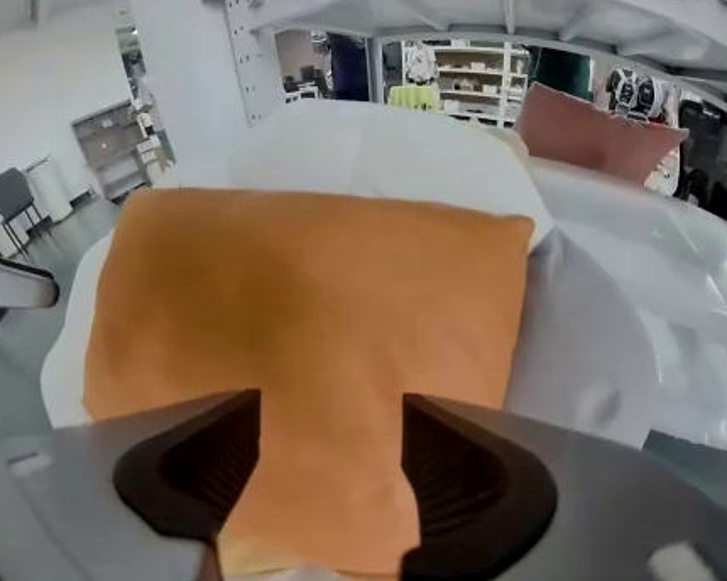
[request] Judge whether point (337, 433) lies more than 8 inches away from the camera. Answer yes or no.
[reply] No.
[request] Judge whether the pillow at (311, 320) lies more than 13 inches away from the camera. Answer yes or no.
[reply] No.
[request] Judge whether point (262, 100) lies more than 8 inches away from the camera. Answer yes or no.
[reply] Yes.
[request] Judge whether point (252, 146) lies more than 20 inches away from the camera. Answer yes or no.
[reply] No.
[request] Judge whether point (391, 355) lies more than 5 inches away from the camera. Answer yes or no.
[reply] Yes.
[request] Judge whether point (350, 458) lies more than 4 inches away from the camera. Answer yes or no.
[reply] Yes.
